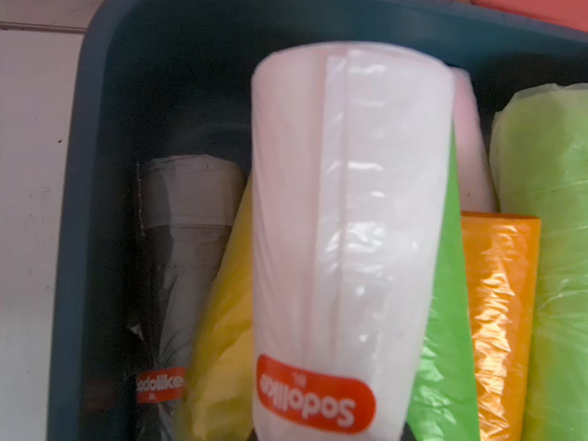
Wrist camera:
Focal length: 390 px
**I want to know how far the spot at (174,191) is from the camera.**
0.158 metres

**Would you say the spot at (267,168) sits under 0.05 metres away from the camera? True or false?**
false

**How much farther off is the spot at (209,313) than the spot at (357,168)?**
0.054 metres

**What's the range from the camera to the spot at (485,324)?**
0.136 metres

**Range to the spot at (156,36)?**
0.153 metres

